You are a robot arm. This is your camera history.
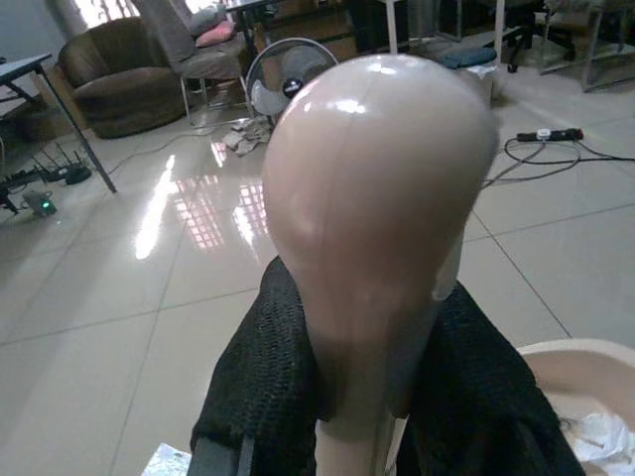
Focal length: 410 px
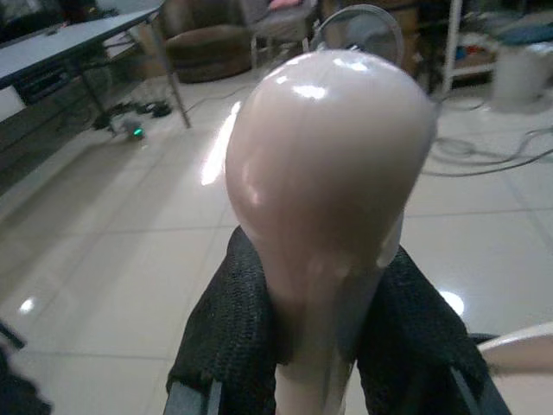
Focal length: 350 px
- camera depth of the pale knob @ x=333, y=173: 5.9cm
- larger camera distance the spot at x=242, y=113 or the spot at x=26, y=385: The spot at x=26, y=385
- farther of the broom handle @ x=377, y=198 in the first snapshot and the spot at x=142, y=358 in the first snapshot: The spot at x=142, y=358 in the first snapshot
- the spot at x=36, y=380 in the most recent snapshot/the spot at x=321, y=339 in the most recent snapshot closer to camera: The spot at x=321, y=339 in the most recent snapshot
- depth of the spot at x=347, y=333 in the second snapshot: 6.6cm
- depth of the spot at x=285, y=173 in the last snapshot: 6.1cm
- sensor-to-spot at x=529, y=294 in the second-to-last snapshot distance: 95.1cm
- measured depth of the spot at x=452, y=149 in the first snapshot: 5.6cm
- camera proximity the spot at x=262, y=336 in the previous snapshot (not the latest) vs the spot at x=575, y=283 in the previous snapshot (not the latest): The spot at x=262, y=336 in the previous snapshot (not the latest)
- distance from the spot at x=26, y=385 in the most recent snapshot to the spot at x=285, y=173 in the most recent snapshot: 113.6cm
